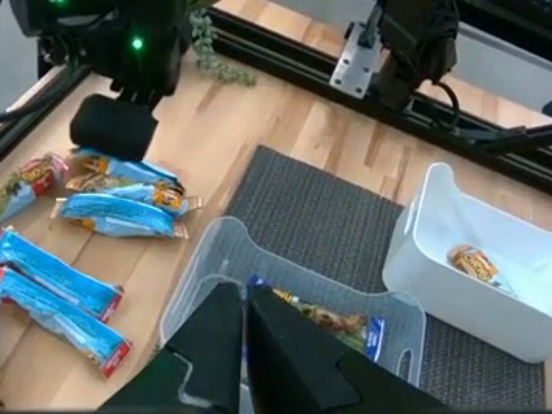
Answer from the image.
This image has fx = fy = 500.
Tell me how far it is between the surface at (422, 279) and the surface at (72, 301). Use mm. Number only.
326
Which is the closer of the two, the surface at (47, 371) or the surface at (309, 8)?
surface at (47, 371)
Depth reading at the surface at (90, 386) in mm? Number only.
388
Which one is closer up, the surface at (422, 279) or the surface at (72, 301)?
surface at (72, 301)
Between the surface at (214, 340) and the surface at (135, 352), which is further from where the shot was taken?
surface at (135, 352)
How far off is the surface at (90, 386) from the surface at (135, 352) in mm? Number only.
47
